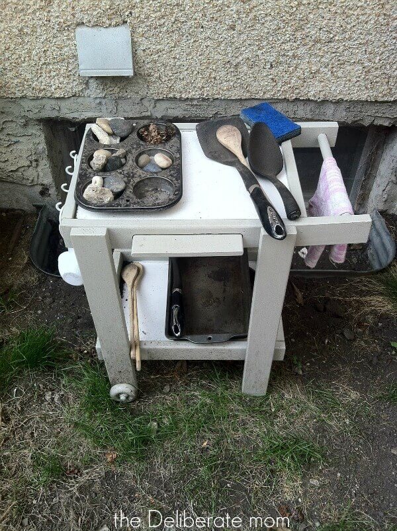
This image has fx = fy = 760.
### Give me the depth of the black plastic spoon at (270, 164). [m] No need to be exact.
The depth is 1.34 meters.

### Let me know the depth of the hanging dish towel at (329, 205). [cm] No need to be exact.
131 centimeters or so.

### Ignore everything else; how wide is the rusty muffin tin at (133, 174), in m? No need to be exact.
Just about 0.18 meters.

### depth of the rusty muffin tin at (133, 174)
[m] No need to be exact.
I'd estimate 1.31 meters.

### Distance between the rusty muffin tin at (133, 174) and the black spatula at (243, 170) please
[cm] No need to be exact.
Estimated: 19 centimeters.

